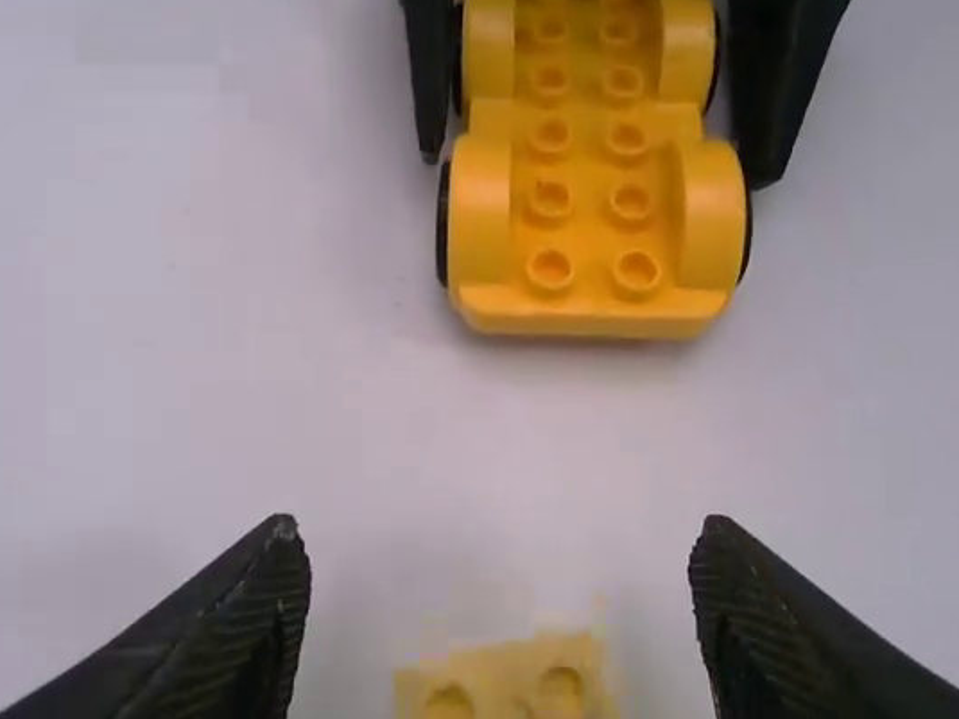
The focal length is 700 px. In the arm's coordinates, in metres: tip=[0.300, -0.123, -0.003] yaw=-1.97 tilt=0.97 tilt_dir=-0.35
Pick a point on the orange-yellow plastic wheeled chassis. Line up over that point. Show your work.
Orange-yellow plastic wheeled chassis: at (585, 169)
Going straight down, the gripper lands at: (509, 589)
Error right in the image ≈ 0.018 m
Error up in the image ≈ 0.075 m
Image right, in the arm's axes = (cos(yaw), sin(yaw)) = (cos(-1.97), sin(-1.97)) = (-0.389, -0.921)
Image up, in the arm's axes = (-sin(yaw), cos(yaw)) = (0.921, -0.389)
Move = error right × image right + error up × image up = 0.018 × (-0.389, -0.921) + 0.075 × (0.921, -0.389) = (0.062, -0.046) m
Goal = tip + move = (0.300, -0.123) + (0.062, -0.046) = (0.362, -0.169) m
Length of the move = √(0.062² + (-0.046)²) = 0.077 m
Lined up to begin with (within 0.02 m)? 0.077 ≥ 0.02, so no
